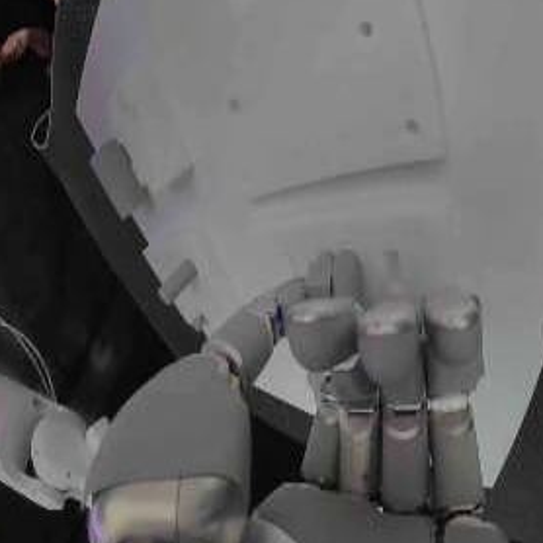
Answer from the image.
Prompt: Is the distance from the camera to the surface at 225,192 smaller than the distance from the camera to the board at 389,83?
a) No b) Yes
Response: a

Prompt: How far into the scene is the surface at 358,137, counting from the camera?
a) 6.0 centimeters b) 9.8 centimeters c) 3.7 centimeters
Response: b

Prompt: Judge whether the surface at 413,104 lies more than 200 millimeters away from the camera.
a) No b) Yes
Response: a

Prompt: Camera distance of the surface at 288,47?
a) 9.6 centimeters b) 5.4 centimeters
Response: a

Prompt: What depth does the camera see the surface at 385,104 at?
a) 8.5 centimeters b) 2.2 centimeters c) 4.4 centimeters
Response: a

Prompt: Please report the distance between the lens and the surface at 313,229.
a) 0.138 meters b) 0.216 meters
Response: a

